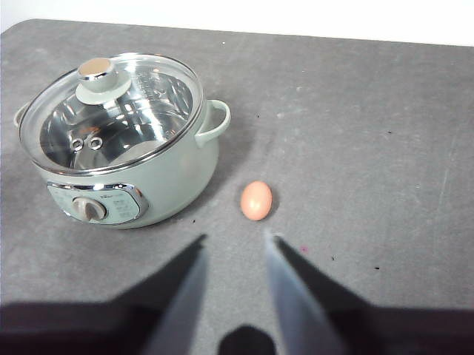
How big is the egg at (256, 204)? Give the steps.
True size ~ 5.4 cm
Edge pixels: (256, 181), (256, 220)
Size in pixels = 220 - 181 = 39 px
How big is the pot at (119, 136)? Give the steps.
True size ~ 22.2 cm
Edge pixels: (47, 186), (204, 94)
Size in pixels = sqrt((204 - 47)**2 + (186 - 94)**2) = 182 px
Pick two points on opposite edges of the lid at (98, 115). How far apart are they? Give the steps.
True size ~ 23.5 cm
Edge pixels: (21, 141), (199, 82)
Size in pixels = sqrt((199 - 21)**2 + (141 - 82)**2) = 188 px
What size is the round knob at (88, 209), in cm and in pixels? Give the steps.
True size ~ 3.7 cm
Edge pixels: (74, 209), (105, 209)
Size in pixels = 105 - 74 = 31 px
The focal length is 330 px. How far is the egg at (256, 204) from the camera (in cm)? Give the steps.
Depth = focal length * true size / size in pixels = 330 * 5.4 / 39 = 45.7 cm
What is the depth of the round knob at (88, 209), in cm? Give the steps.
Depth = focal length * true size / size in pixels = 330 * 3.7 / 31 = 39.4 cm
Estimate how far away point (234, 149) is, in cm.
55.5
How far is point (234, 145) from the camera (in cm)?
56.1
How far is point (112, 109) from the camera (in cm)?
50.2
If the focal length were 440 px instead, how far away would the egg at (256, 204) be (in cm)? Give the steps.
Depth = focal length * true size / size in pixels = 440 * 5.4 / 39 = 60.9 cm
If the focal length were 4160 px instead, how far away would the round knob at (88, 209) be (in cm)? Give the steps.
Depth = focal length * true size / size in pixels = 4160 * 3.7 / 31 = 496.5 cm
